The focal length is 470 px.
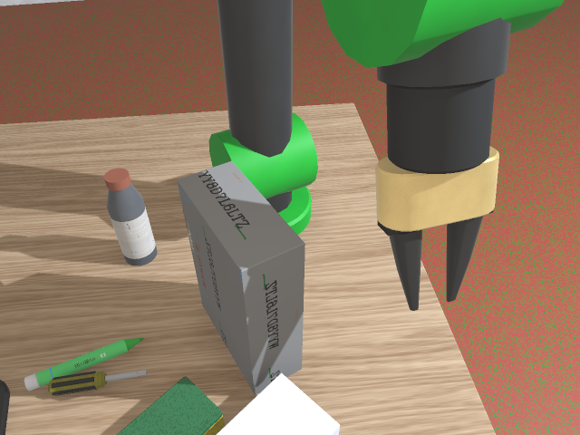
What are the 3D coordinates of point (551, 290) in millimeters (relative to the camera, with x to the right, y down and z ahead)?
(782, 219, 1425)

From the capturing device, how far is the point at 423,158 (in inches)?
12.67

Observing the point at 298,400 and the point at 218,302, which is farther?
the point at 218,302

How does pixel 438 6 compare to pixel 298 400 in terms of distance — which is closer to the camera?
pixel 438 6

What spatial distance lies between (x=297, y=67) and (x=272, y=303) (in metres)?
2.29

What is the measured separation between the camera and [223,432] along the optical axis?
1.469ft

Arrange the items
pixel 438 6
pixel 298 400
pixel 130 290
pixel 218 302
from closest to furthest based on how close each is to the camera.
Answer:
1. pixel 438 6
2. pixel 298 400
3. pixel 218 302
4. pixel 130 290

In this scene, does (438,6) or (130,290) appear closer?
(438,6)

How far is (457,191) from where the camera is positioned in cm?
34.4

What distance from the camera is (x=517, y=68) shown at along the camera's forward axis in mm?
2527

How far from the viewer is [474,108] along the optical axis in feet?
1.00

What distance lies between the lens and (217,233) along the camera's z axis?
16.46 inches

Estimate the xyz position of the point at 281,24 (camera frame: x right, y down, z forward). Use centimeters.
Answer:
(-1.0, -21.1, 51.8)

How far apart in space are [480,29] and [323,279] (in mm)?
425

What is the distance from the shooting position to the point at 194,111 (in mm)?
2211

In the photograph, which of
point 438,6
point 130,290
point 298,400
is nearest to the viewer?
point 438,6

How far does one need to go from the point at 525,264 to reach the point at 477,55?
54.91 inches

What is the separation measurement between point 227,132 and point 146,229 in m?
0.17

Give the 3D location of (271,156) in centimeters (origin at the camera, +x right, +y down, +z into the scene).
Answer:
(-2.5, -8.1, 62.5)

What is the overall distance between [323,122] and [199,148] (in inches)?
9.86

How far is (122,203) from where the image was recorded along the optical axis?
0.60 metres

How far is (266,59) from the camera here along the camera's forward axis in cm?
53.4

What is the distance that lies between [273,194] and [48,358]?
1.128 feet
